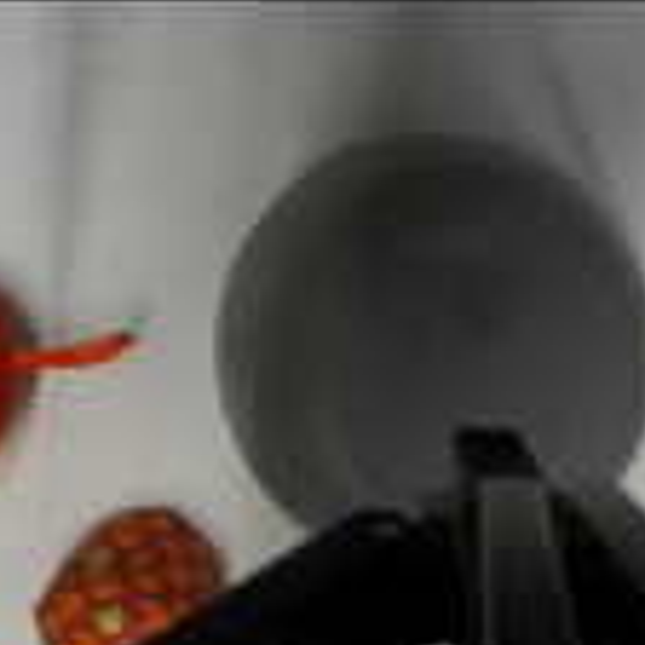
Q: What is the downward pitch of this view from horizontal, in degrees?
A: 81°.
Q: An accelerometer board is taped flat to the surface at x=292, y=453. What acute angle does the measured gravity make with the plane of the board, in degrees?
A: 58°.
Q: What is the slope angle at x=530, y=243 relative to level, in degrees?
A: 17°.
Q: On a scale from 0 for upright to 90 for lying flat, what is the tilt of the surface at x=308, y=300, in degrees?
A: 66°.
